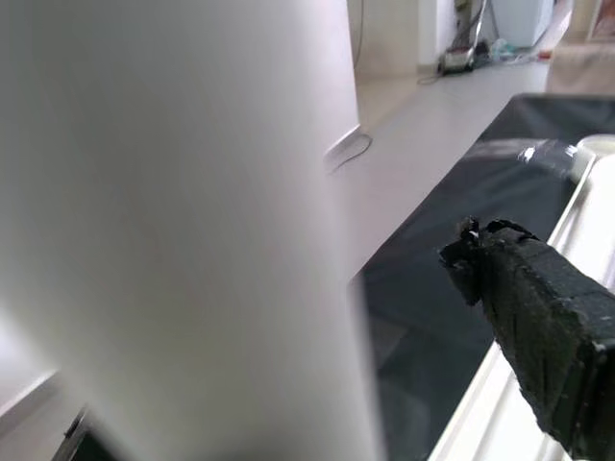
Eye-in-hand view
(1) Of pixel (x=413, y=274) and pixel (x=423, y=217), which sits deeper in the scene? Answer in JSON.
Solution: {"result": "pixel (x=423, y=217)"}
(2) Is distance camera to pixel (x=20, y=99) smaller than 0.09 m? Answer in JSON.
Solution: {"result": true}
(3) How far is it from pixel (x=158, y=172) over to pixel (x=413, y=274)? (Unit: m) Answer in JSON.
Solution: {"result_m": 0.340}
